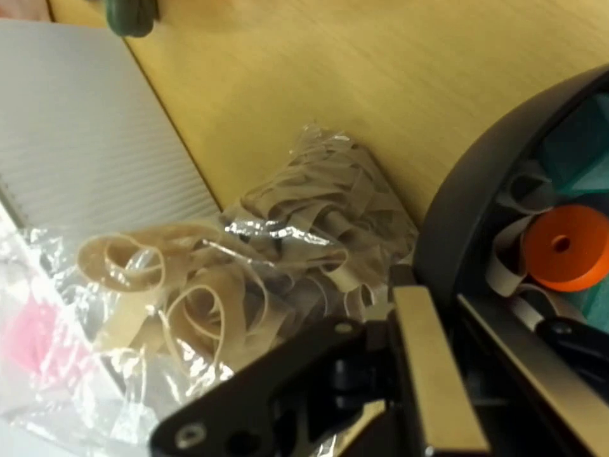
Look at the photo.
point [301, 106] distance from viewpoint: 0.332 metres
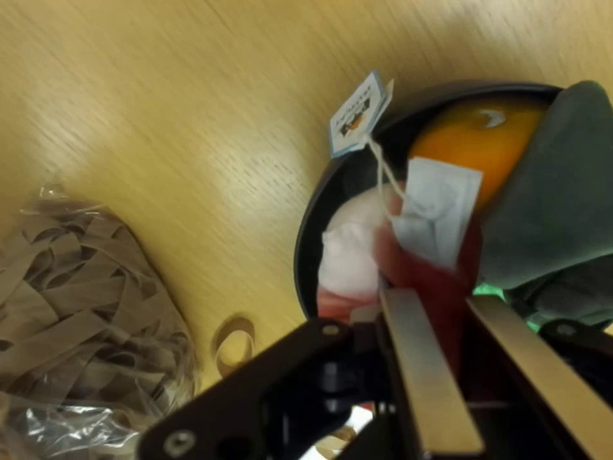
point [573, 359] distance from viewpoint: 0.102 metres
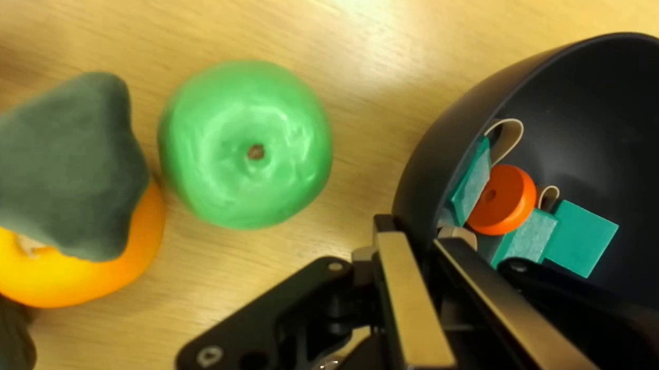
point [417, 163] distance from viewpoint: 0.145 metres
